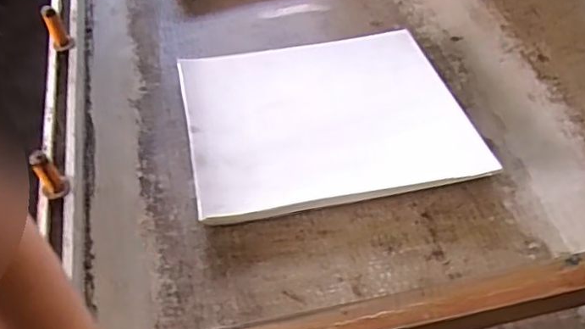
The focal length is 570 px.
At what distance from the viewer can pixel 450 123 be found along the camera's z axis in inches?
21.90

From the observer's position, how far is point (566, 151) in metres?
0.548

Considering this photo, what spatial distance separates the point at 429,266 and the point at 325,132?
157 mm

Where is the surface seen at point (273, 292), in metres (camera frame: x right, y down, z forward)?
(-0.015, 0.102, 0.449)

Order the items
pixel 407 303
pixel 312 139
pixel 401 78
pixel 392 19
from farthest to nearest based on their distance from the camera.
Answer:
pixel 392 19, pixel 401 78, pixel 312 139, pixel 407 303

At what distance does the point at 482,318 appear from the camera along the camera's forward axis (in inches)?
15.43

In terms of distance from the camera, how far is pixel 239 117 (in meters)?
0.549

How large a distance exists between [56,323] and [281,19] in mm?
462

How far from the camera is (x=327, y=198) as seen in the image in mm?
495

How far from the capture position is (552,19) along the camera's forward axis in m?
0.690

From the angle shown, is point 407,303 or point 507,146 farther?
point 507,146

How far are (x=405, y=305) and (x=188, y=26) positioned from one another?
0.434m

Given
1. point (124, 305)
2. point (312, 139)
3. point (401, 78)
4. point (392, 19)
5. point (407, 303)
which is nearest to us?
point (407, 303)

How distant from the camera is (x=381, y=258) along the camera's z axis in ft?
1.538

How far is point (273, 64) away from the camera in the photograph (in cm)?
60.7

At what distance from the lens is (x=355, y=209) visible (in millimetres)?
495

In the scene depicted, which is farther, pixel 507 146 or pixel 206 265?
pixel 507 146

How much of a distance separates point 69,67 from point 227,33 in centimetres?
17.9

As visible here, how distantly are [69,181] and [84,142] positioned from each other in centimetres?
7.6

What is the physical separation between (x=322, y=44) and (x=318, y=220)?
0.235 m

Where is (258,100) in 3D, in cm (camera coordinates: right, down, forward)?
(-3.4, -6.4, 56.5)

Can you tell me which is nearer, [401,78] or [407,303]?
[407,303]

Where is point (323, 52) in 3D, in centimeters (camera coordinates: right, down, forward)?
(3.5, -12.3, 62.5)
